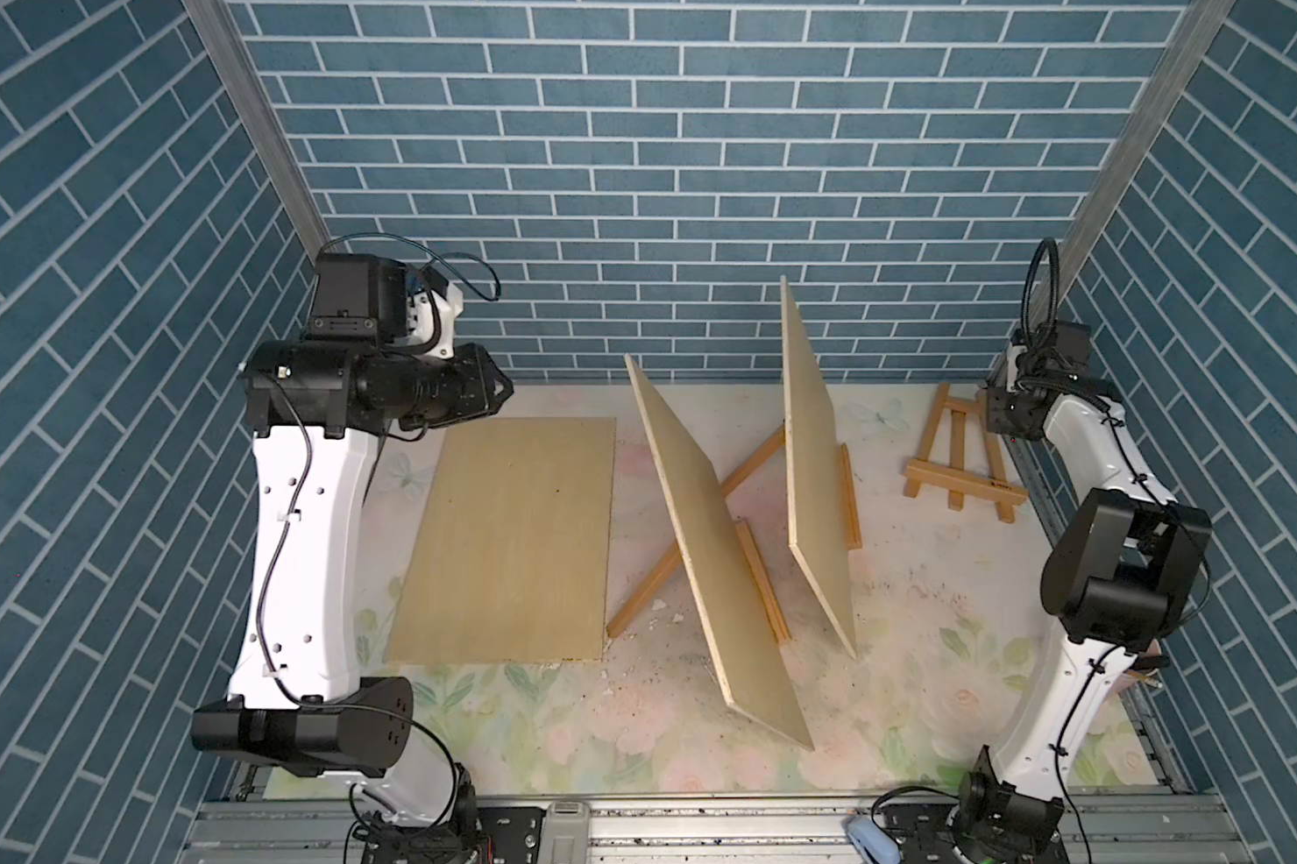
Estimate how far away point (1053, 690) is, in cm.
60.4
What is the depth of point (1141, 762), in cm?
82.0
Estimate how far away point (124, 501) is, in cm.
66.1
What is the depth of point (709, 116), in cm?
88.8
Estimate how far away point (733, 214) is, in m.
0.99
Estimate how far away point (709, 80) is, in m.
0.84
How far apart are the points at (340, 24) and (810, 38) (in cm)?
58.3
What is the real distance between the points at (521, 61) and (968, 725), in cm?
103.9
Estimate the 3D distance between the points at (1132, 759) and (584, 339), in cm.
102.3
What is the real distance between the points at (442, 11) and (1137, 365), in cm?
103.9
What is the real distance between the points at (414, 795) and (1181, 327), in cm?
104.4
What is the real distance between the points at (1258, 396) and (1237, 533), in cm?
15.9
